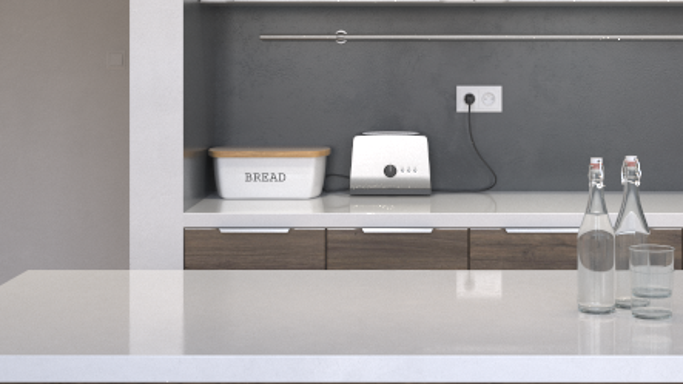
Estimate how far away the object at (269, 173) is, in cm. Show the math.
Edge pixels: (214, 173), (325, 173)
Physical size ≈ 34.6 cm
Size in the image = 325 - 214 = 111 px
Focal length ≈ 1370 px
Distance = focal length · physical size / size in the image = 1370 · 34.6 / 111 = 427.0 cm
